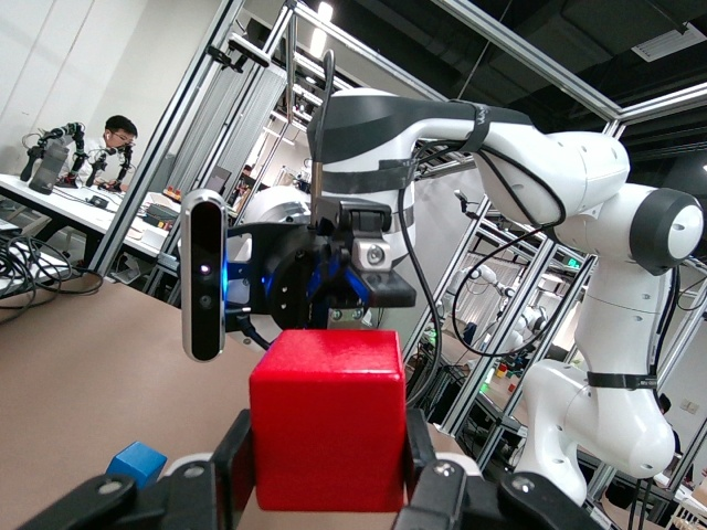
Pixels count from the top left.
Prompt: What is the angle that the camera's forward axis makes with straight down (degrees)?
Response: about 87 degrees

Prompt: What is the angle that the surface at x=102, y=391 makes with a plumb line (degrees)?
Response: about 90 degrees

